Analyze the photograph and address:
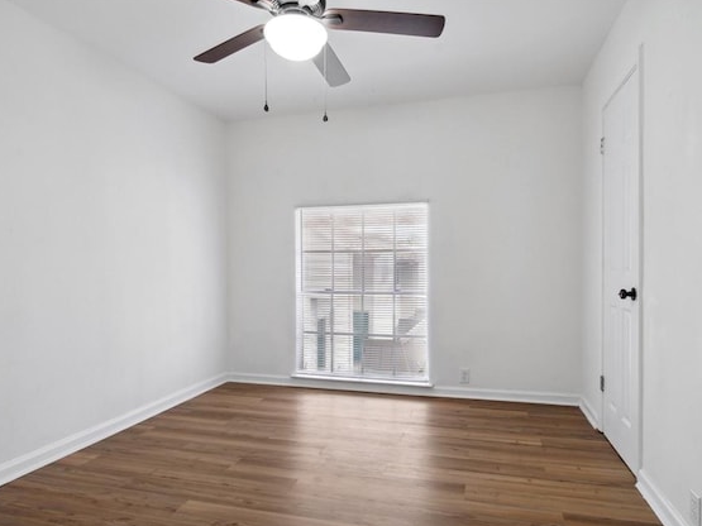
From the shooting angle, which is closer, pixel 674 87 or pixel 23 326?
pixel 674 87

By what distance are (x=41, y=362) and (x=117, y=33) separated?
7.15ft

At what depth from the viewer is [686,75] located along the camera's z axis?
5.88ft

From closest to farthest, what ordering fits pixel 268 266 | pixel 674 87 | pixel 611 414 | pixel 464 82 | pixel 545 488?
pixel 674 87 < pixel 545 488 < pixel 611 414 < pixel 464 82 < pixel 268 266

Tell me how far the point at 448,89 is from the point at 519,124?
71cm

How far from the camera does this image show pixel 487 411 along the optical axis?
11.7ft

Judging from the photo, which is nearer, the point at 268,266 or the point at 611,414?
the point at 611,414

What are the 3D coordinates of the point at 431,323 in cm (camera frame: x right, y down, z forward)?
(76, 56, 406)

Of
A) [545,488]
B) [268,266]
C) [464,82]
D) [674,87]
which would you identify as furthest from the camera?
[268,266]

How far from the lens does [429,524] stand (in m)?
2.02

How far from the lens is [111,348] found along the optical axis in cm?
330

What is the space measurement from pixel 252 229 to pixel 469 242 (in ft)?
7.36

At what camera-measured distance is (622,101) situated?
8.51 ft

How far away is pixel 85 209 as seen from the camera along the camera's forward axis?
10.1 feet

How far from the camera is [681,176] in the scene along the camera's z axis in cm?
183

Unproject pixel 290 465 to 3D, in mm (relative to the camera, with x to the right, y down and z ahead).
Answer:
(-364, 1228, 2656)

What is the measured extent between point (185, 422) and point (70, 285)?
1.34m

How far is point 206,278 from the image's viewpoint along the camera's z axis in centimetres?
442

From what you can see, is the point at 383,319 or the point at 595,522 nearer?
the point at 595,522

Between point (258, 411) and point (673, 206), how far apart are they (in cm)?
323

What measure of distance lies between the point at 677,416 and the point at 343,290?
9.79 ft

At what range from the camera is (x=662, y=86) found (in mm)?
2029

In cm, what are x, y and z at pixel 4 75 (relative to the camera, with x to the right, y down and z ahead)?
(-198, -107, 258)
